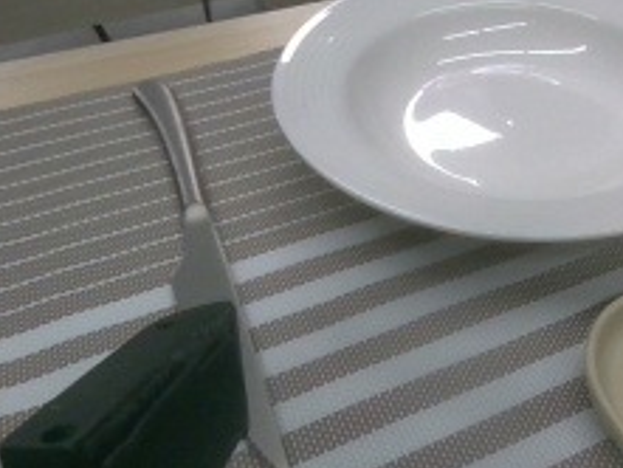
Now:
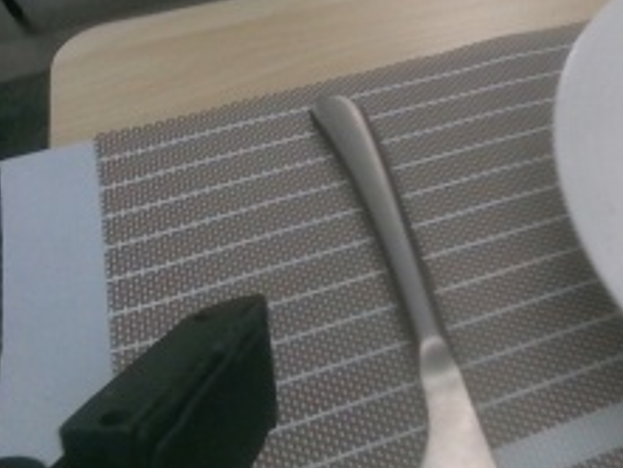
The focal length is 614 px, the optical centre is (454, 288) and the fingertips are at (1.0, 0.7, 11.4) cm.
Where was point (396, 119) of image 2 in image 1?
[193, 97]
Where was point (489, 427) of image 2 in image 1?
[230, 252]
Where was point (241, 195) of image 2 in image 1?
[76, 143]
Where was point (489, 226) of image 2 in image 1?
[249, 150]
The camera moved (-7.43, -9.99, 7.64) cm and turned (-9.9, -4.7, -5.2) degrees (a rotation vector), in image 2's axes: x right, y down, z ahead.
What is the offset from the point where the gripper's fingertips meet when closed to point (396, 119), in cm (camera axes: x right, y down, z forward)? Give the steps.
In image 1: (193, 97)
Lens distortion: small
Without the rotation = (193, 97) rotated by (9.9, 4.7, 5.2) degrees = (257, -41)
Parallax in y = -41 - 119 = -160 px
Pixels from centre = -41 - 288 = -329 px
Depth = (focal length · move down - pixels from centre · move ahead) / parallax = (614 · (-9.99) - (-329) · 7.64) / (-160) = (-6133.86 - (-2513.56)) / (-160) = -3620.3 / (-160) = 22.6 cm
Right of the camera = (x - centre x) · depth / focal length = (396 - 454) · 22.6 / 614 = -2.1 cm
Down from the camera = (y - centre y) · depth / focal length = (119 - 288) · 22.6 / 614 = -6.2 cm
From the fingertips = (right, down, depth) - fingertips = (-2.1, -6.2, 22.6) - (1.0, 0.7, 11.4) = (-3.1, -6.9, 11.2) cm
Would the fingertips close on that exact spot? no
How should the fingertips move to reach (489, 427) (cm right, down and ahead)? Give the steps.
In image 1: (230, 252)
Lens distortion: small
Without the rotation = (230, 252) rotated by (9.9, 4.7, 5.2) degrees = (289, 128)
Parallax in y = 128 - 427 = -299 px
Pixels from centre = 128 - 288 = -160 px
Depth = (focal length · move down - pixels from centre · move ahead) / parallax = (614 · (-9.99) - (-160) · 7.64) / (-299) = (-6133.86 - (-1222.4)) / (-299) = -4911.46 / (-299) = 16.4 cm
Right of the camera = (x - centre x) · depth / focal length = (489 - 454) · 16.4 / 614 = 0.9 cm
Down from the camera = (y - centre y) · depth / focal length = (427 - 288) · 16.4 / 614 = 3.7 cm
From the fingertips = (right, down, depth) - fingertips = (0.9, 3.7, 16.4) - (1.0, 0.7, 11.4) = (-0.1, 3.0, 5.0) cm
Would the fingertips close on that exact spot? no
